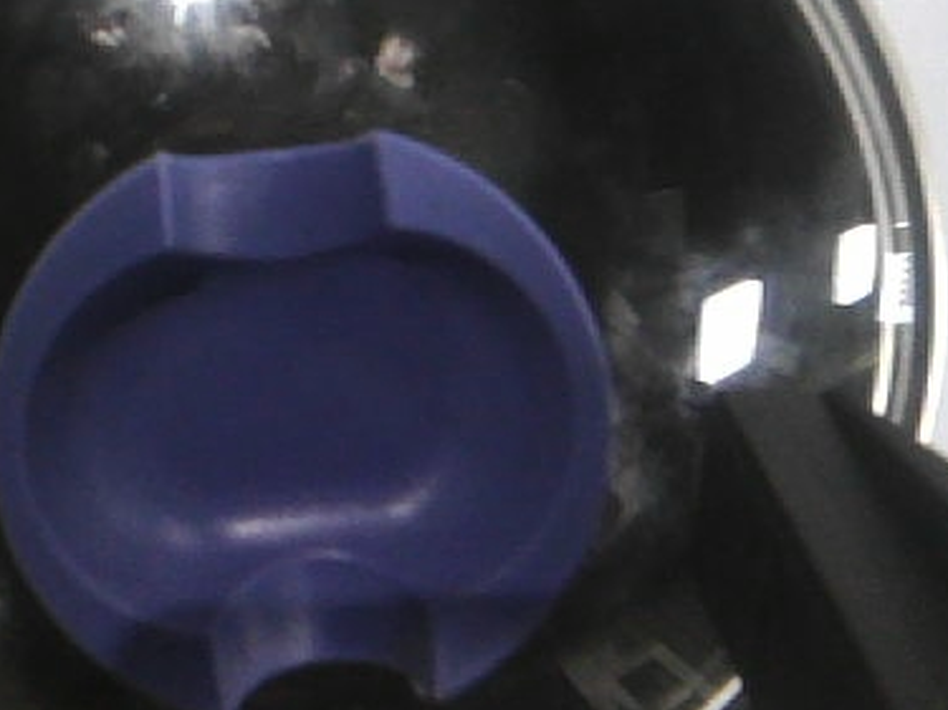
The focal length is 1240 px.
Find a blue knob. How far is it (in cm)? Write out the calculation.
Position in the image: (302, 380)
Opposite edges: (272, 149), (320, 660)
Span in pixels = √((320 - 272)² + (660 - 149)²) = 513 px
Physical span ≈ 5.0 cm
Distance = focal length · physical span / span in pixels = 1240 · 5.0 / 513 = 12.1 cm
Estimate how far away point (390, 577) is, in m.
0.122
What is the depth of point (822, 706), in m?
0.081
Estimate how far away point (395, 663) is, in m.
0.121
